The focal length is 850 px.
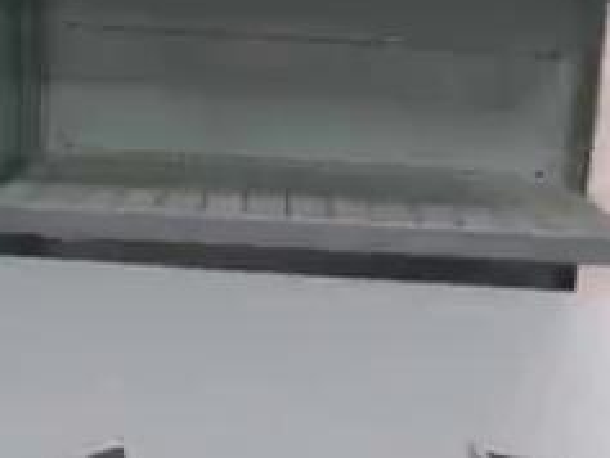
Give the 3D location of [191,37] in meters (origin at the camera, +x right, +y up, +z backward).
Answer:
(-0.188, 0.312, -1.390)

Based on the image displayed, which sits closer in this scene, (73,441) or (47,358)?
(73,441)

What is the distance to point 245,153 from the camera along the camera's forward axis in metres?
1.435

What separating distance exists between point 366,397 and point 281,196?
0.792m

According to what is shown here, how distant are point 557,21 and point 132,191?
2.436 ft

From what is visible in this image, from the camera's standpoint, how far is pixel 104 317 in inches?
20.98

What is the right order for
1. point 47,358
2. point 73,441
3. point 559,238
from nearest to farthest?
point 73,441, point 47,358, point 559,238

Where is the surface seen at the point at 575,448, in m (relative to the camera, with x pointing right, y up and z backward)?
(0.130, -0.106, -0.415)

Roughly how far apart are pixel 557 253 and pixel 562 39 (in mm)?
462

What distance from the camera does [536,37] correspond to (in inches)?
55.86

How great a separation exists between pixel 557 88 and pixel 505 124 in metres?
0.100

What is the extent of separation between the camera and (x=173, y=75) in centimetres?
140.0

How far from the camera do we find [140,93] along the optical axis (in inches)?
55.23

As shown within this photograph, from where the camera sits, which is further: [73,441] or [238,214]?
[238,214]

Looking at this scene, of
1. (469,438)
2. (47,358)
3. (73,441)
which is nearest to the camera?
(73,441)

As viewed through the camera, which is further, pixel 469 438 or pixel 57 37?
pixel 57 37

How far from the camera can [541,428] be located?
434 millimetres

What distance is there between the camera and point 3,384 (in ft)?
1.397

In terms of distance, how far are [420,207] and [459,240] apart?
0.114 metres

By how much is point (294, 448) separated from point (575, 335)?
258 millimetres

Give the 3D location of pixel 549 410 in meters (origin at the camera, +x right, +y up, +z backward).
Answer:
(0.128, -0.096, -0.455)

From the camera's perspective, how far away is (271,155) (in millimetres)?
1438

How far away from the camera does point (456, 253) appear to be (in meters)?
1.121
